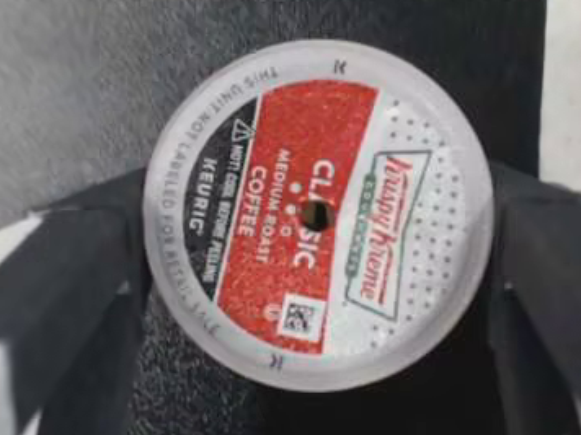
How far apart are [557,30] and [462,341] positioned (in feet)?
0.191

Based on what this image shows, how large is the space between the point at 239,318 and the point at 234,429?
74 mm

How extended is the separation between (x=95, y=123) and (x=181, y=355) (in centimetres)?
4.6

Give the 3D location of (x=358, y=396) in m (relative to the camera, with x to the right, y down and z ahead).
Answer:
(0.012, 0.032, 0.185)

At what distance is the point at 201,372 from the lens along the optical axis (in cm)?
18.7

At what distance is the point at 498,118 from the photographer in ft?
0.610

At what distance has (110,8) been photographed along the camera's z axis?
0.192 meters

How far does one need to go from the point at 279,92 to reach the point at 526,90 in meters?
0.083

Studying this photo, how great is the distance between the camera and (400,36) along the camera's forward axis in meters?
0.188

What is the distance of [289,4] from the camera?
0.190m

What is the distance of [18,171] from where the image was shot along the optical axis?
0.630 feet

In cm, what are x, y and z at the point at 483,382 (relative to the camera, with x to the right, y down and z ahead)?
(3.4, 2.9, 18.3)

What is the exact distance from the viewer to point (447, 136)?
114 mm

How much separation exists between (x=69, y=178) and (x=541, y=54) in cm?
8.9

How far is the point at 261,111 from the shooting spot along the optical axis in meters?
0.116

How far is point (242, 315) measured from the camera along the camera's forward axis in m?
0.117

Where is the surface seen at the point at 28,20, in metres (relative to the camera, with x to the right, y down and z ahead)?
(-0.049, -0.037, 0.193)
